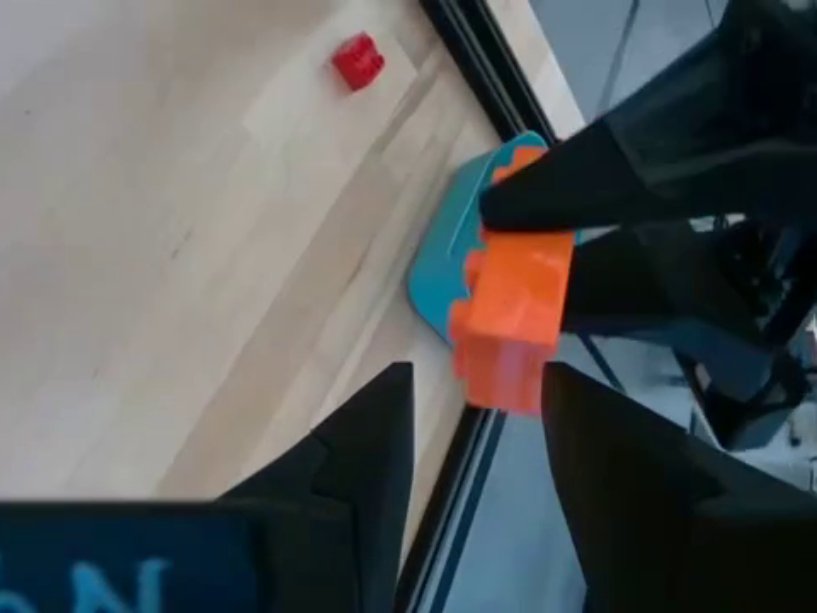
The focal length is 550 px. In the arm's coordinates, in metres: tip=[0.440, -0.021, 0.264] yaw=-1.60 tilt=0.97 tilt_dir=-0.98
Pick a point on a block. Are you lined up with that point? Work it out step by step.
Block: at (513, 315)
Where the gripper would land if lowered straight down: (33, 389)
Error right in the picture ~ 0.012 m
Error up in the picture ~ 0.018 m
Picture right, in the arm's axes = (cos(yaw), sin(yaw)) = (cos(-1.60), sin(-1.60)) = (-0.029, -1.000)
Picture up, in the arm's axes = (-sin(yaw), cos(yaw)) = (1.000, -0.029)
Move = error right * picture right + error up * picture up = 0.012 * (-0.029, -1.000) + 0.018 * (1.000, -0.029) = (0.018, -0.013) m
New position = tip + move = (0.440, -0.021) + (0.018, -0.013) = (0.458, -0.034) m
Length of the move = sqrt(0.018**2 + (-0.013)**2) = 0.022 m
Lined up (within 0.02 m)? 0.022 >= 0.02, so no
